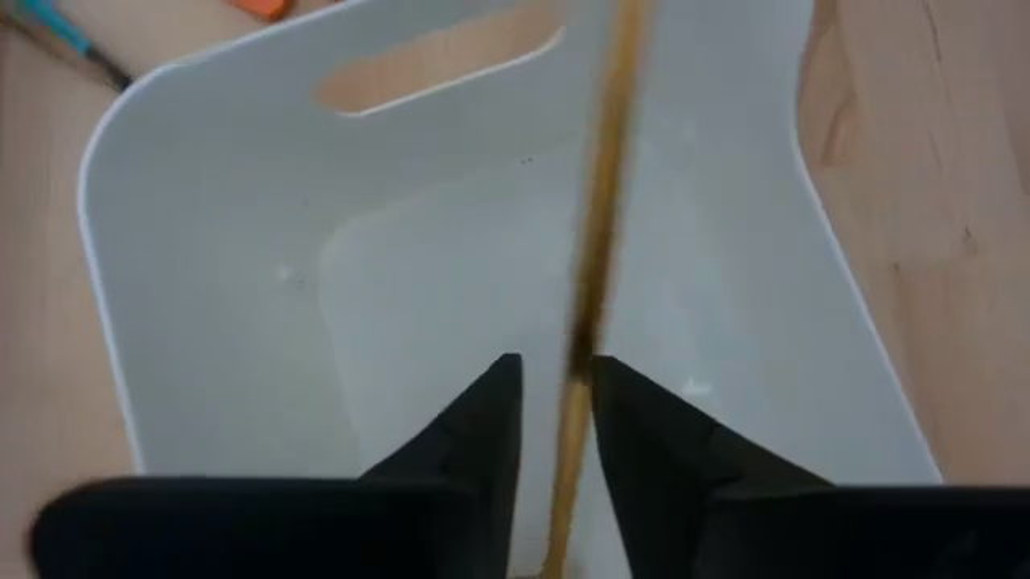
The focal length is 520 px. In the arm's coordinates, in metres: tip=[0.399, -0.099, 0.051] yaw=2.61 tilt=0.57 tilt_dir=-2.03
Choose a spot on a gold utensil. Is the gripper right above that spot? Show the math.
Gold utensil: pixel (594, 290)
Spot straight below the gripper: (560, 394)
Error right in the image ≈ 0.012 m
Error up in the image ≈ 0.033 m
Image right, in the arm's axes = (cos(yaw), sin(yaw)) = (cos(2.61), sin(2.61)) = (-0.862, 0.507)
Image up, in the arm's axes = (-sin(yaw), cos(yaw)) = (-0.507, -0.862)
Move = error right · image right + error up · image up = 0.012 · (-0.862, 0.507) + 0.033 · (-0.507, -0.862) = (-0.027, -0.022) m
New position = tip + move = (0.399, -0.099) + (-0.027, -0.022) = (0.372, -0.121) m
Distance to move = √((-0.027)² + (-0.022)²) = 0.035 m
Lined up (within 0.02 m)? 0.035 ≥ 0.02, so no
